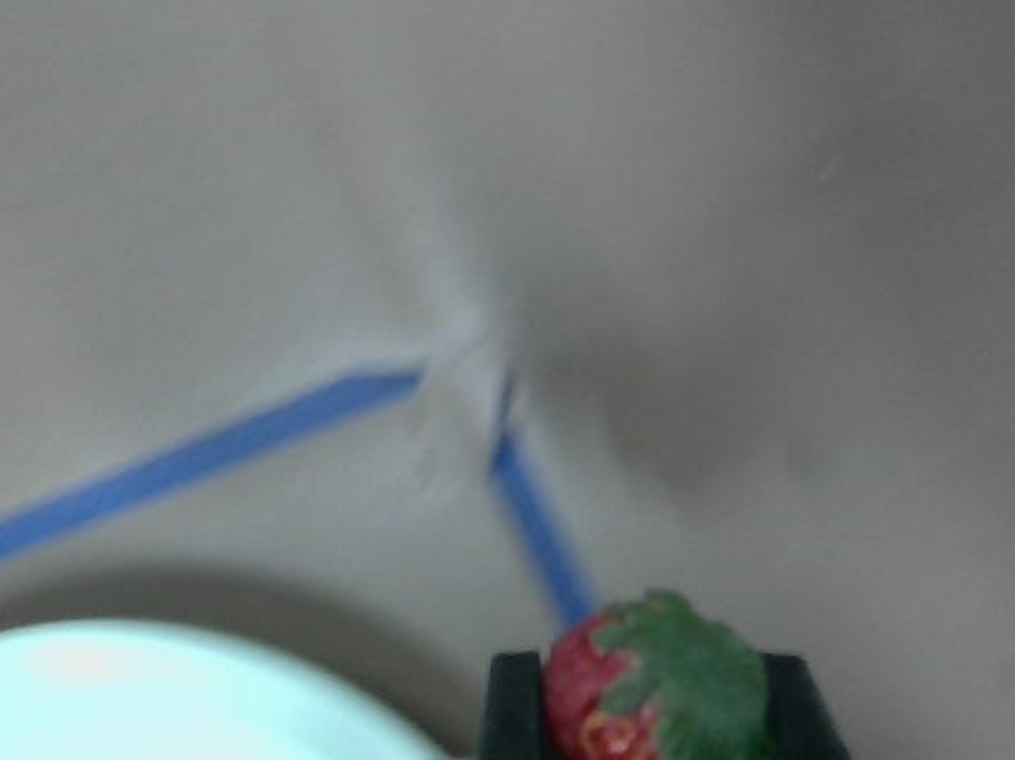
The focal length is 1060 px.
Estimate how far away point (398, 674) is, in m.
0.251
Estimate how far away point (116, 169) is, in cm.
23.7
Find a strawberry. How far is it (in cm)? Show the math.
Location: (652, 686)
Endpoints: (552, 731), (765, 714)
Span in the image = sqrt((765 - 552)^2 + (731 - 714)^2) = 214 px
True span ≈ 2.7 cm
Depth = focal length * true span / span in the image = 1060 * 2.7 / 214 = 13.4 cm
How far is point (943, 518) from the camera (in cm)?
23.9
